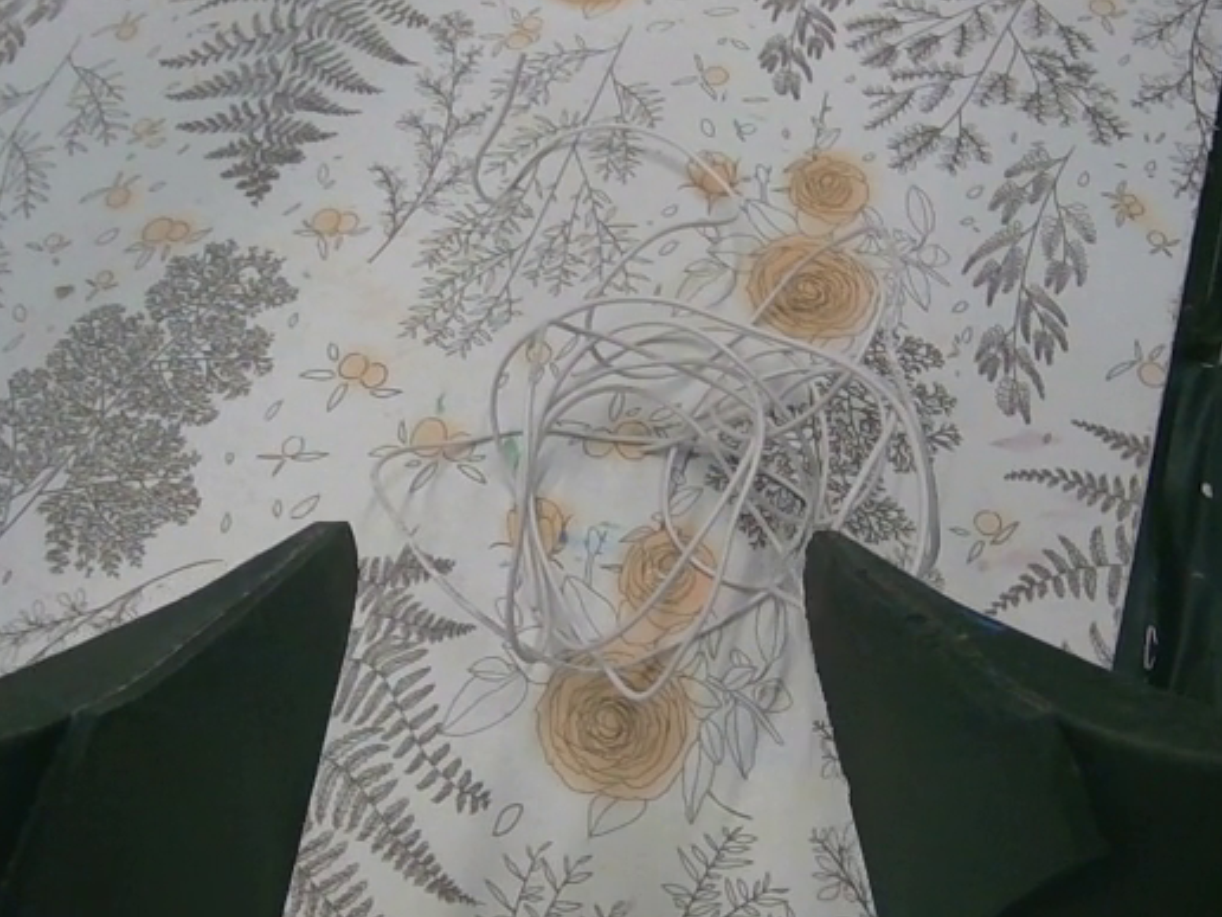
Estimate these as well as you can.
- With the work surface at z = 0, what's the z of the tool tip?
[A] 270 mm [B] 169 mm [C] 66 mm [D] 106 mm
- [D]
